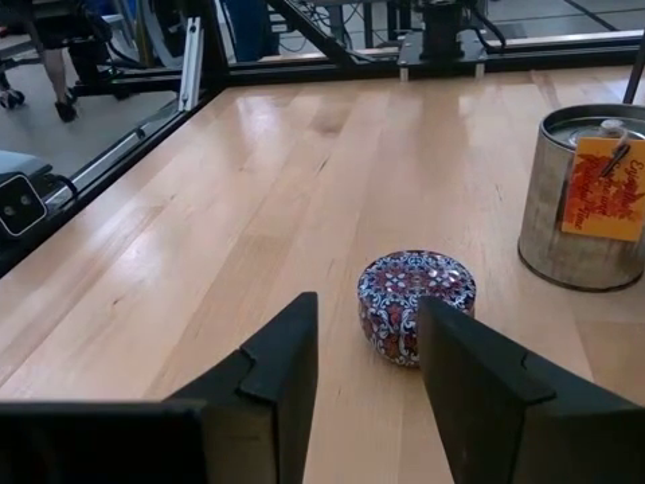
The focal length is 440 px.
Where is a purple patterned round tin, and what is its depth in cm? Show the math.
Position in the image: (411, 274)
Edges: (368, 339), (452, 260)
Span in the image = √((452 - 368)² + (339 - 260)²) = 115 px
Actual span ≈ 6.3 cm
Distance = focal length × actual span / span in the image = 440 × 6.3 / 115 = 24.1 cm
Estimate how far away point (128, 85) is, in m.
0.760
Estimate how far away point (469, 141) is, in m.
0.457
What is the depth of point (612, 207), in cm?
23.5
